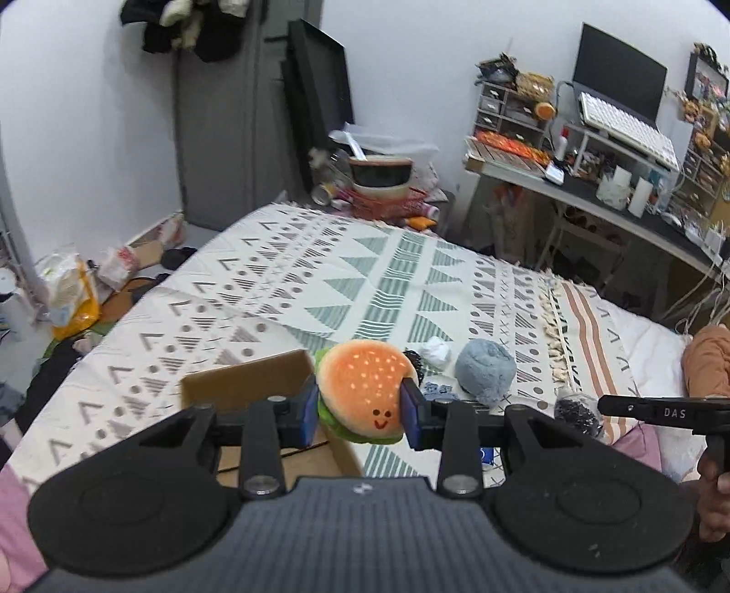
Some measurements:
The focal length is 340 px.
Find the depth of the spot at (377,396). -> 13.4 centimeters
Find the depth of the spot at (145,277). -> 126.9 centimeters
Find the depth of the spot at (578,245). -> 107.8 centimeters
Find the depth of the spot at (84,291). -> 95.6 centimeters
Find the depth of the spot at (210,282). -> 60.3 centimeters
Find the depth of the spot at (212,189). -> 151.5 centimeters
